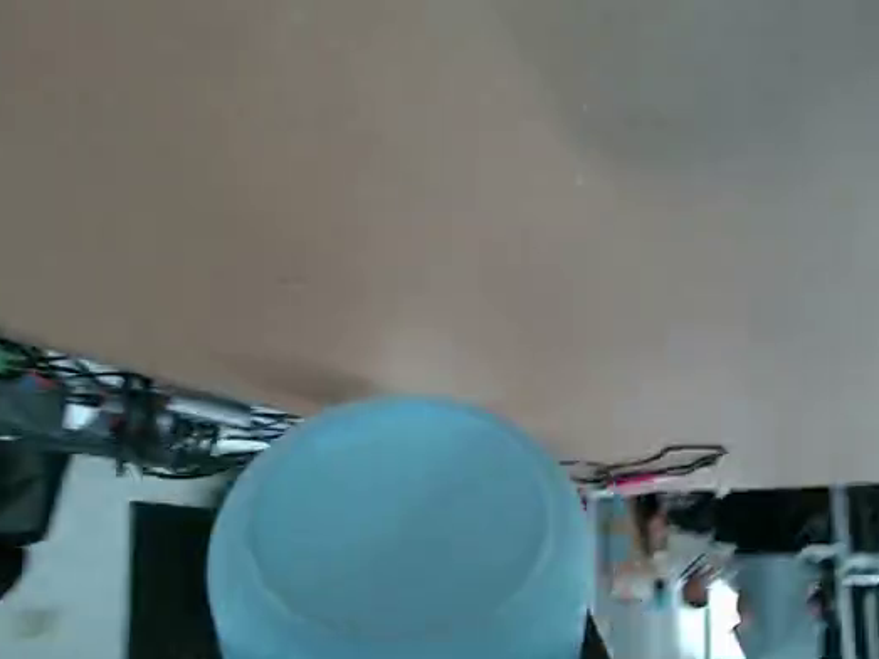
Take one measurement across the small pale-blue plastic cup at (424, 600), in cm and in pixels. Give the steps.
Physical span: about 5.6 cm
Edge pixels: (209, 600), (590, 600)
Span in pixels = 590 - 209 = 381 px
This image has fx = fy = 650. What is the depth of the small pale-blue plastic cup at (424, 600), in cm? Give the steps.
Depth = focal length * physical span / span in pixels = 650 * 5.6 / 381 = 9.6 cm
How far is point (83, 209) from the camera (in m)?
0.316
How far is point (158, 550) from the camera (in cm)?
102.7
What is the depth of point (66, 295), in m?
0.425
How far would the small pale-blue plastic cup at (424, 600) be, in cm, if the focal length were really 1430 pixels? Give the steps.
Depth = focal length * physical span / span in pixels = 1430 * 5.6 / 381 = 21.0 cm
